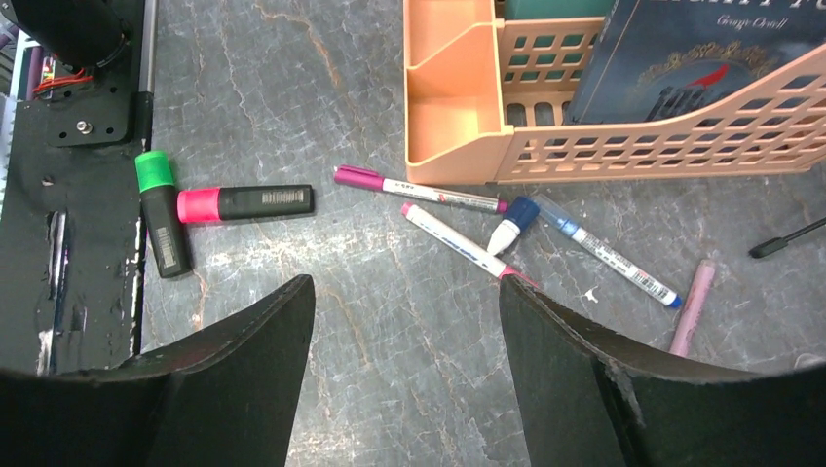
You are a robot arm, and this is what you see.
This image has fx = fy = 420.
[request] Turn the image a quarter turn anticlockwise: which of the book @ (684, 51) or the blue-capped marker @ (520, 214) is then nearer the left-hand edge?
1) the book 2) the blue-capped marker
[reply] 1) the book
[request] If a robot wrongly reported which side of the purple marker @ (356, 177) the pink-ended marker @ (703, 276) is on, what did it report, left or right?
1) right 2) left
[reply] 2) left
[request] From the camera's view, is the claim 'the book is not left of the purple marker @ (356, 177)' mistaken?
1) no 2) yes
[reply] 1) no
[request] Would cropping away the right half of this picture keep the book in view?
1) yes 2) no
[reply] 2) no
